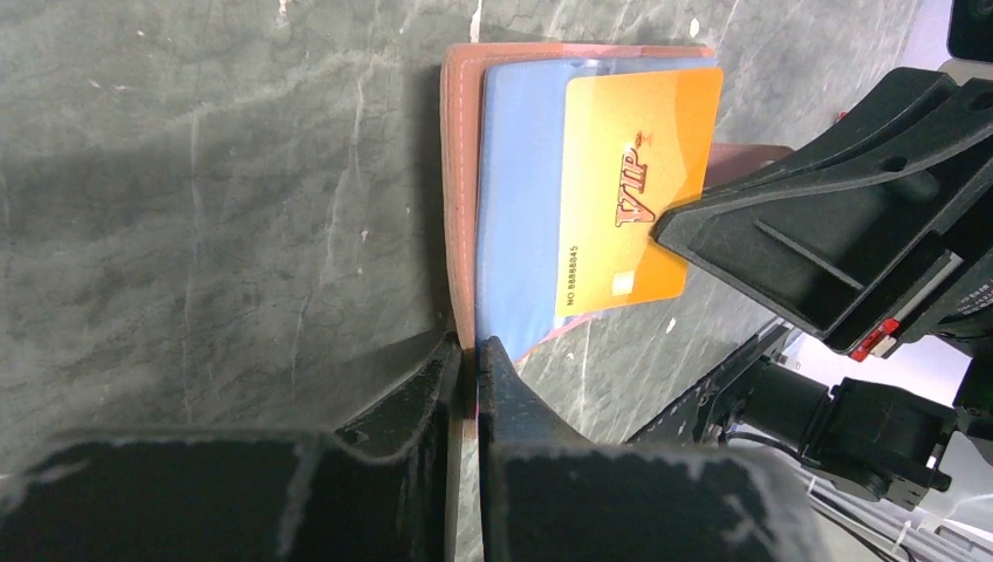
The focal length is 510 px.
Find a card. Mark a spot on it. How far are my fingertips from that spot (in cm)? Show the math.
Where the fingertips would meet: at (474, 343), depth ≈ 14.9 cm
Card: at (639, 116), depth ≈ 16.4 cm
Ahead = object depth − fingertip depth = 16.4 − 14.9 = 1.5 cm
Right of the fingertips ≈ 5.3 cm
Down from the fingertips ≈ -7.2 cm
Straight-line distance = √(ahead² + right² + down²) = √(1.5² + 5.3² + (-7.2)²) = 9.1 cm
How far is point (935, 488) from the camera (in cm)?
35.2
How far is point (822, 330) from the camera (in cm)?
19.3
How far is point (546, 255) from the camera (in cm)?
16.4
